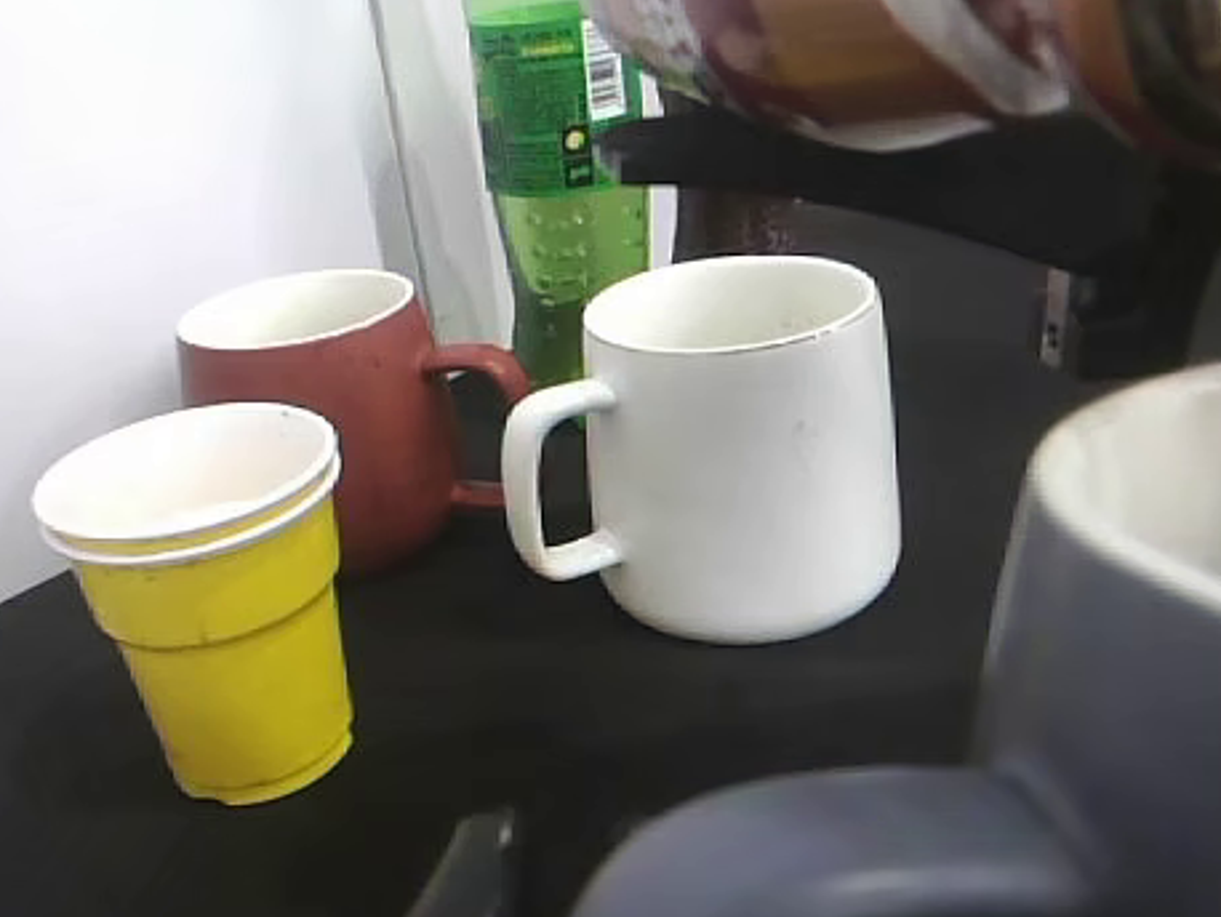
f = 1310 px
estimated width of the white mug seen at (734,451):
10.9 cm.
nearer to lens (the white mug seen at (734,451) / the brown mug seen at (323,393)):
The white mug.
